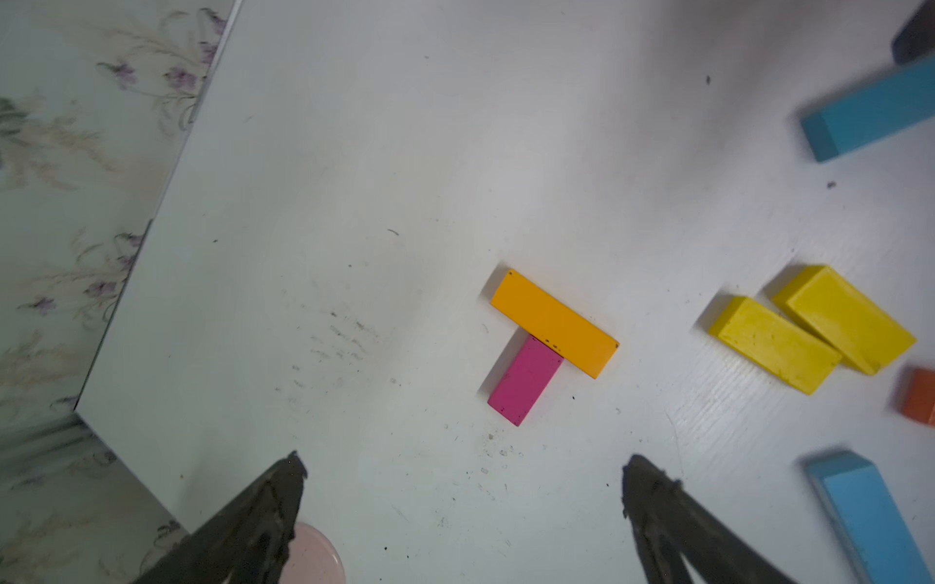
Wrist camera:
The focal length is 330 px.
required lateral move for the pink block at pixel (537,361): right
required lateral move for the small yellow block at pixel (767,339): right
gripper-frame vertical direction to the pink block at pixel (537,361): down
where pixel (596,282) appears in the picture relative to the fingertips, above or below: above
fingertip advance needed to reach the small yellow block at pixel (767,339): 11 cm
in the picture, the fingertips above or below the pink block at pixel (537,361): below
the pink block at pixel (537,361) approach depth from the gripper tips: 13 cm
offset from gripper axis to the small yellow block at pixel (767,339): right by 19 cm, then down by 3 cm
